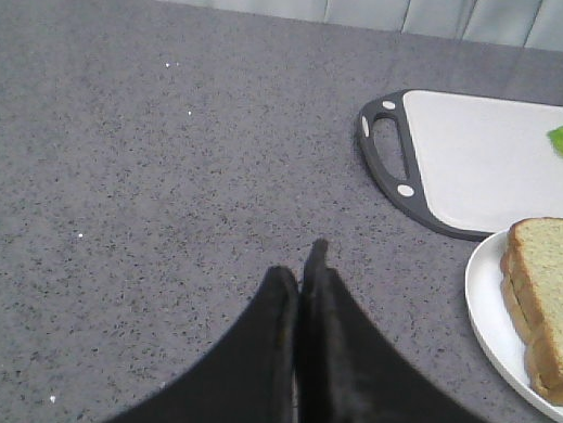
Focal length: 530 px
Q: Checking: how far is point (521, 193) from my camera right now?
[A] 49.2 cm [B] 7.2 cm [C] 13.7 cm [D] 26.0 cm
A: A
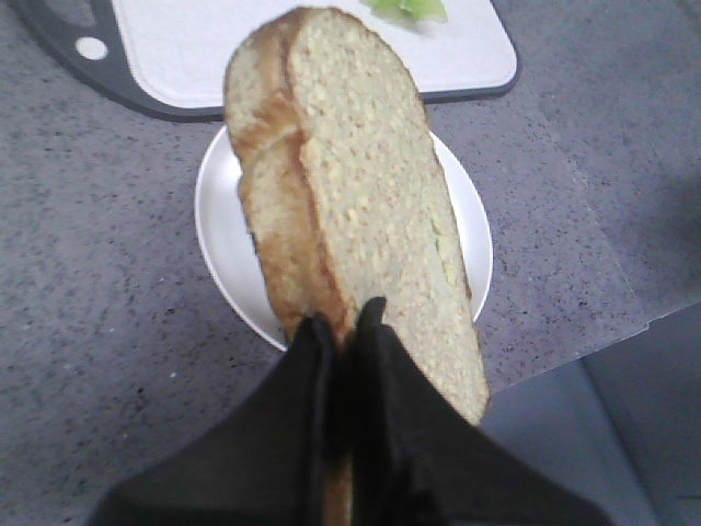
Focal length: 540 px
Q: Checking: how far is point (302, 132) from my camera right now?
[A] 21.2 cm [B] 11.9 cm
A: B
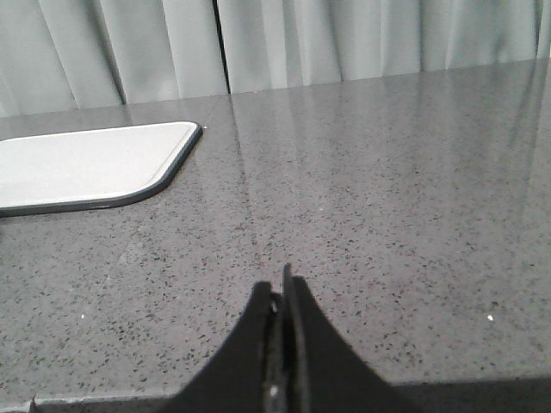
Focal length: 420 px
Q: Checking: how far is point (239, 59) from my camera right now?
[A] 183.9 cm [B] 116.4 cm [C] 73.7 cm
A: C
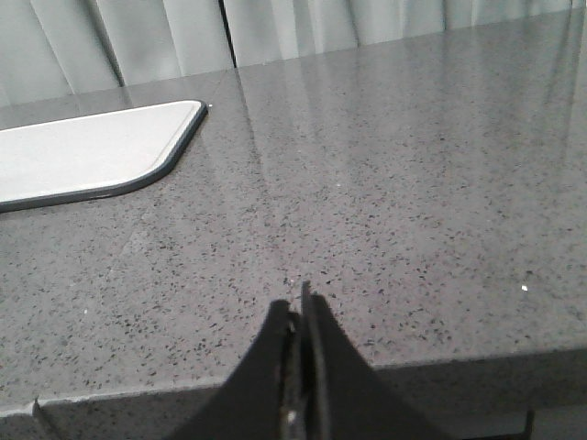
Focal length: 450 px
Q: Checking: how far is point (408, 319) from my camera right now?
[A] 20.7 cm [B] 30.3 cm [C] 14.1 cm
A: A
